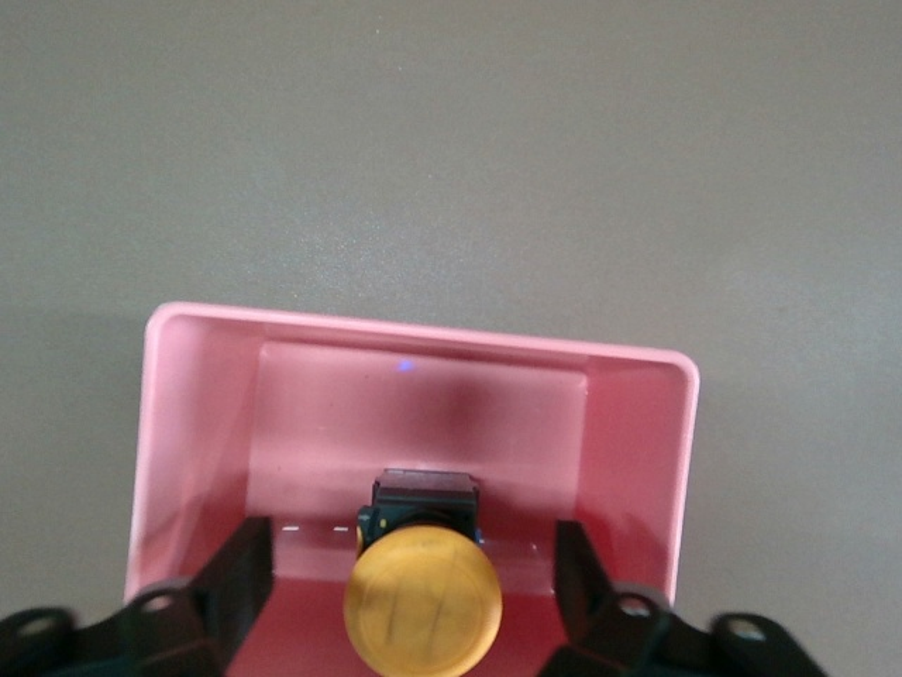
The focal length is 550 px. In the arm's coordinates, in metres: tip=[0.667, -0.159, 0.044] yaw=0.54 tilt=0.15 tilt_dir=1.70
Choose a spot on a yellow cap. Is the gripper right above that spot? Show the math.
Yellow cap: pixel (424, 591)
Where the gripper would land: (418, 539)
Gap right in the picture ~ 0.002 m
Gap up in the picture ~ -0.001 m
Picture right, in the arm's axes = (cos(yaw), sin(yaw)) = (cos(0.54), sin(0.54)) = (0.858, 0.514)
Picture up, in the arm's axes = (-sin(yaw), cos(yaw)) = (-0.514, 0.858)
Move = gap right * picture right + gap up * picture up = 0.002 * (0.858, 0.514) + (-0.001) * (-0.514, 0.858) = (0.002, 0.000) m
Target = tip + move = (0.667, -0.159) + (0.002, 0.000) = (0.669, -0.159) m
Length of the move = sqrt(0.002**2 + 0.000**2) = 0.002 m
Lined up (within 0.02 m)? 0.002 < 0.02, so yes
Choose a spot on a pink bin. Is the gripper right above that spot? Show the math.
Pink bin: pixel (276, 415)
Where the gripper would land: (418, 539)
Gap right in the picture ~ -0.054 m
Gap up in the picture ~ 0.032 m
Picture right, in the arm's axes = (cos(yaw), sin(yaw)) = (cos(0.54), sin(0.54)) = (0.858, 0.514)
Picture up, in the arm's axes = (-sin(yaw), cos(yaw)) = (-0.514, 0.858)
Move = gap right * picture right + gap up * picture up = -0.054 * (0.858, 0.514) + 0.032 * (-0.514, 0.858) = (-0.063, 0.000) m
Target = tip + move = (0.667, -0.159) + (-0.063, 0.000) = (0.604, -0.159) m
Length of the move = sqrt((-0.063)**2 + 0.000**2) = 0.063 m
Lined up (within 0.02 m)? 0.063 >= 0.02, so no
